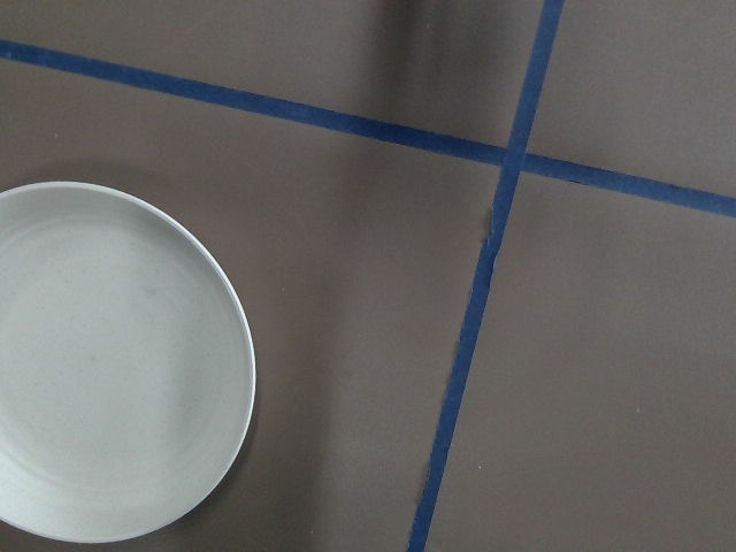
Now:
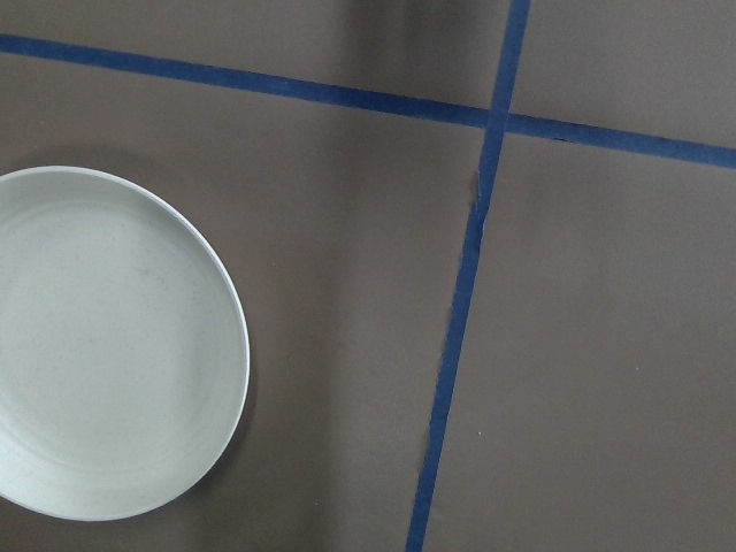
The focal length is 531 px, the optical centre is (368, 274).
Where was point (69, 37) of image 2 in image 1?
[89, 52]
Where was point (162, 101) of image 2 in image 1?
[180, 121]
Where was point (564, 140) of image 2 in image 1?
[578, 183]
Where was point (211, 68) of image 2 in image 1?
[231, 91]
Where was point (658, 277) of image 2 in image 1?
[663, 322]
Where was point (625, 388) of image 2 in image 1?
[626, 429]
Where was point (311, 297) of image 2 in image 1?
[318, 324]
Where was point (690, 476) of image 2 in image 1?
[686, 519]
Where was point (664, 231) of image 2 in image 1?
[671, 277]
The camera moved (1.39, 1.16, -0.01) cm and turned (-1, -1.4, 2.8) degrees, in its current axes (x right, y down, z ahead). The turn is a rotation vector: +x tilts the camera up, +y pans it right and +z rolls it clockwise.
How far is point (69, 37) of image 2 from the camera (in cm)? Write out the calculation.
Match in image 1: (89, 52)
Lens distortion: small
With the camera's turn undone = (89, 52) rotated by (1, 1.4, -2.8) degrees = (93, 57)
Disparity in x = 93 - 69 = 24 px
Pixels from centre = 93 - 368 = -275 px
Depth = (focal length * move right - pixels from centre * move ahead) / disparity = (531 * 1.39 - (-275) * (-0.01)) / 24 = (738.09 - 2.75) / 24 = 735.34 / 24 = 30.6 cm
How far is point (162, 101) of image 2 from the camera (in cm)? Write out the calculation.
Match in image 1: (180, 121)
Lens distortion: small
With the camera's turn undone = (180, 121) rotated by (1, 1.4, -2.8) degrees = (186, 121)
Disparity in x = 186 - 162 = 24 px
Pixels from centre = 186 - 368 = -182 px
Depth = (focal length * move right - pixels from centre * move ahead) / disparity = (531 * 1.39 - (-182) * (-0.01)) / 24 = (738.09 - 1.82) / 24 = 736.27 / 24 = 30.7 cm
